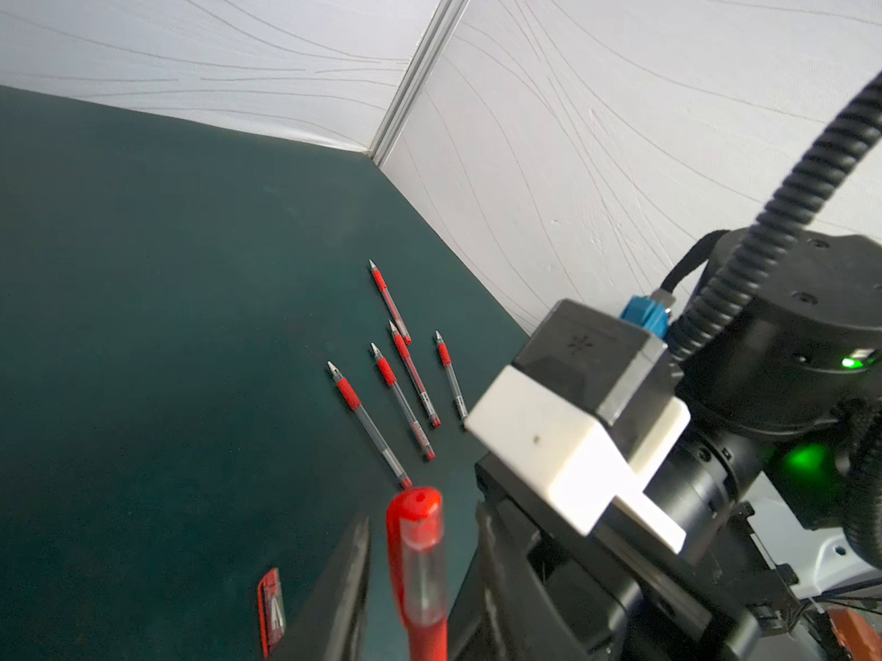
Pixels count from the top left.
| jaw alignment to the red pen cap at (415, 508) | Left 0.1 inches, then up 0.6 inches |
